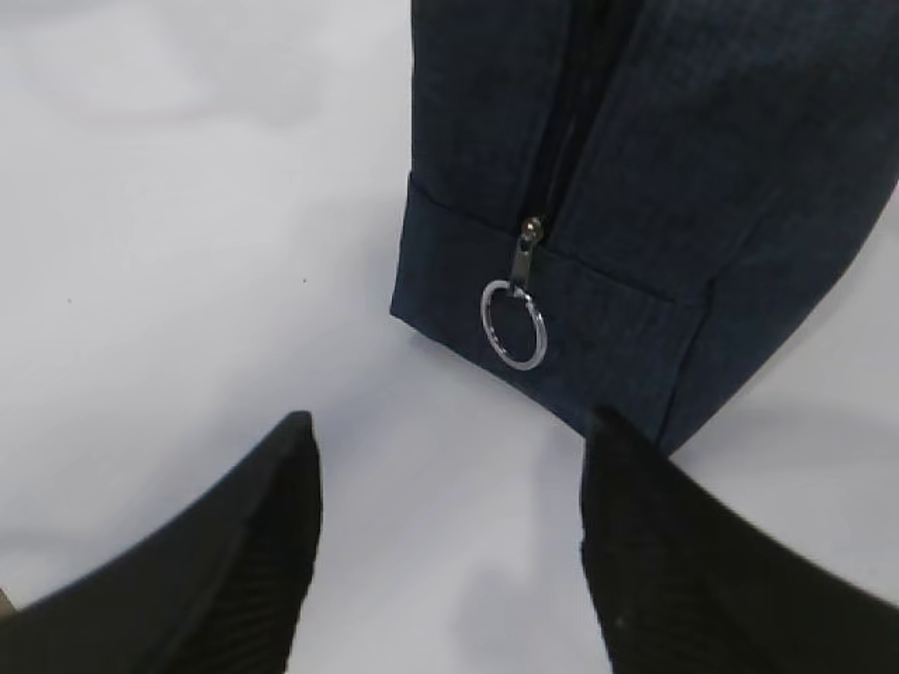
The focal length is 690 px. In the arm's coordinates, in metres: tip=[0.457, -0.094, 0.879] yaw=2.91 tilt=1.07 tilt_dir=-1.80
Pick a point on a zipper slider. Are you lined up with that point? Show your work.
Zipper slider: pixel (531, 230)
Going straight down, the gripper lands at: (448, 630)
Gap right in the picture ≈ 0.026 m
Gap up in the picture ≈ 0.084 m
Picture right, in the arm's axes = (cos(yaw), sin(yaw)) = (cos(2.91), sin(2.91)) = (-0.973, 0.230)
Picture up, in the arm's axes = (-sin(yaw), cos(yaw)) = (-0.230, -0.973)
Move = gap right × picture right + gap up × picture up = 0.026 × (-0.973, 0.230) + 0.084 × (-0.230, -0.973) = (-0.045, -0.076) m
Goal = tip + move = (0.457, -0.094) + (-0.045, -0.076) = (0.412, -0.170) m
Distance to move = √((-0.045)² + (-0.076)²) = 0.088 m
Lined up (within 0.02 m)? 0.088 ≥ 0.02, so no
